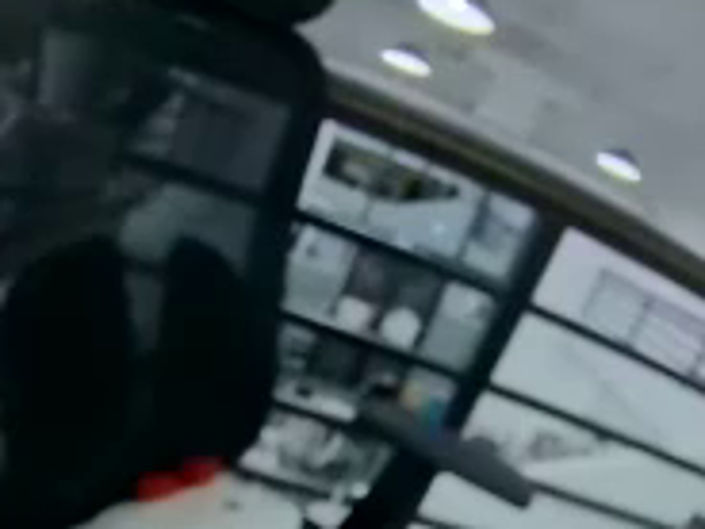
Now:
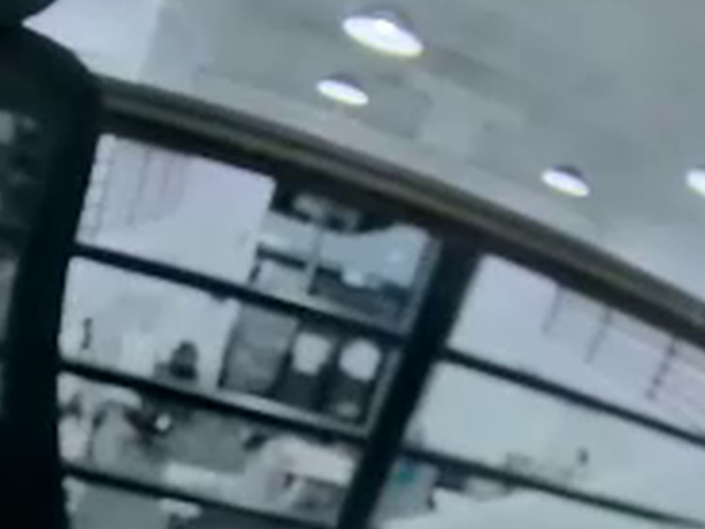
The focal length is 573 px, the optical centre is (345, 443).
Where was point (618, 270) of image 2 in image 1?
[684, 256]
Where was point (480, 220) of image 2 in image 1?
[564, 197]
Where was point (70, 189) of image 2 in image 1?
[297, 157]
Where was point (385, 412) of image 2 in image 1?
[478, 352]
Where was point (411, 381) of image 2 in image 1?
[502, 329]
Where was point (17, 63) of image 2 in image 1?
[286, 56]
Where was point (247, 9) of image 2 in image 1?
out of view
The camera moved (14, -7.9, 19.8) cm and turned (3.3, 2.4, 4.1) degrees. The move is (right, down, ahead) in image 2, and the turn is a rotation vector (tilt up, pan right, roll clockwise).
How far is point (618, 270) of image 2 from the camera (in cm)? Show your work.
Match in image 1: (684, 256)
Lens distortion: too large to triangulate
Depth by eye ≈ 82.1 cm
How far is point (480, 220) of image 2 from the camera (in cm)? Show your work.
Match in image 1: (564, 197)
Lens distortion: too large to triangulate
Depth by eye ≈ 76.2 cm
